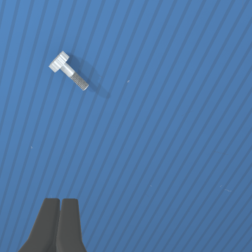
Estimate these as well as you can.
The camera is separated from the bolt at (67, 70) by 0.345 m.
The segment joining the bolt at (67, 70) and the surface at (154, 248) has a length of 0.315 m.
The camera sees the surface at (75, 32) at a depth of 0.345 m.
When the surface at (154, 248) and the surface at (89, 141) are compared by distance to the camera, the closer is the surface at (89, 141).
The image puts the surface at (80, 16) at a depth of 0.338 m.
